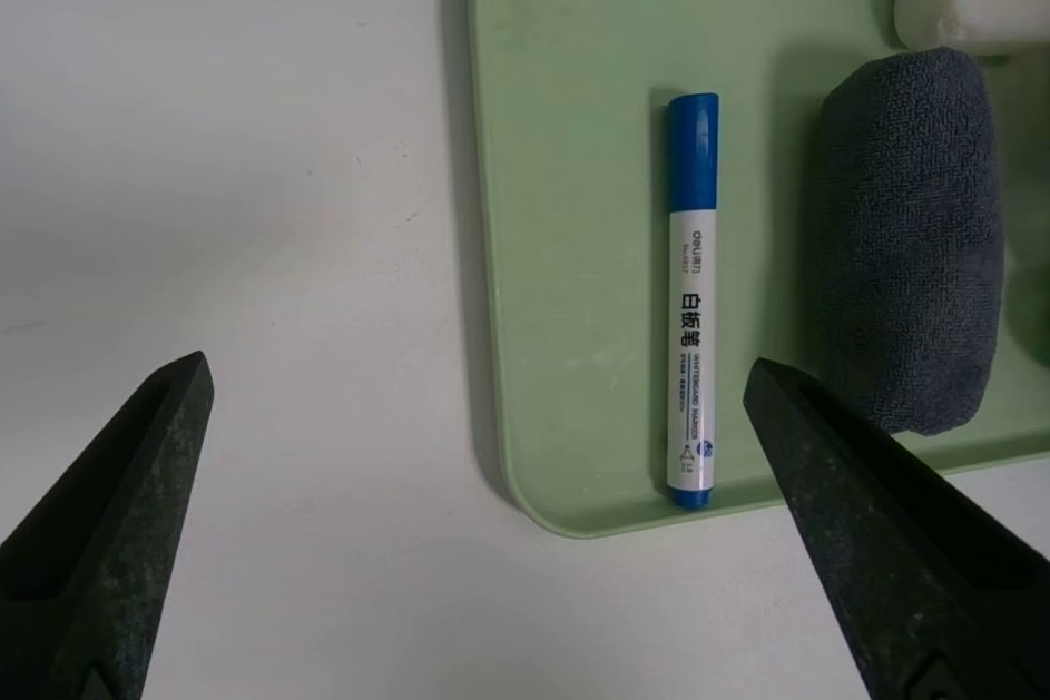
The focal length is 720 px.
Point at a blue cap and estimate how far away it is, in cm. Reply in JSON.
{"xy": [693, 167], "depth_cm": 24.1}
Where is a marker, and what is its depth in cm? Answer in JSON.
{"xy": [697, 106], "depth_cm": 23.7}
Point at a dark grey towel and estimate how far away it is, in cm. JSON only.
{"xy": [905, 208], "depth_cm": 23.2}
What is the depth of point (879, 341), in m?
0.238
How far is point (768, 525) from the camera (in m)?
0.290
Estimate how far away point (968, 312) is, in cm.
23.0
